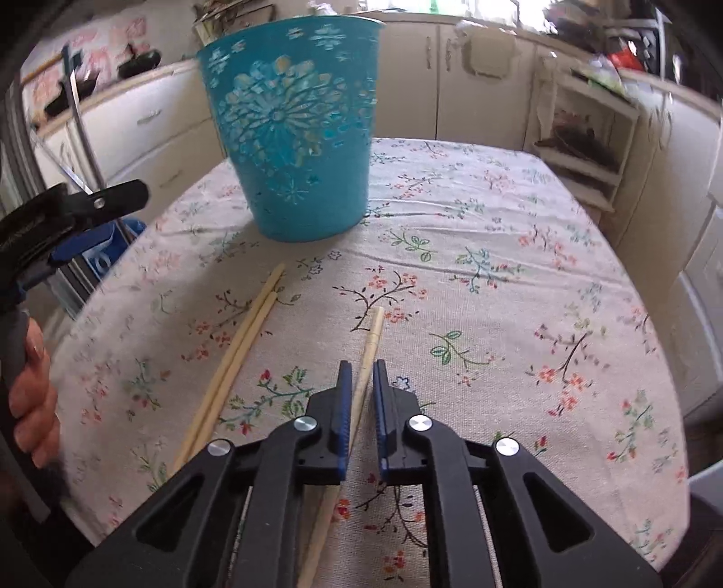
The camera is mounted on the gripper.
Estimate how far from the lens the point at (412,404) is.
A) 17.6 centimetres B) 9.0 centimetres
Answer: B
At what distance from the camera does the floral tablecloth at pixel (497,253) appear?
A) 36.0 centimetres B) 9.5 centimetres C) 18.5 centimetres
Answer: C
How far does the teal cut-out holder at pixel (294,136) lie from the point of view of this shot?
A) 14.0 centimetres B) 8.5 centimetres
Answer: A
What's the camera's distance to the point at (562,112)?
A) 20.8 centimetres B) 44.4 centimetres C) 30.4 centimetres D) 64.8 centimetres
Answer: D
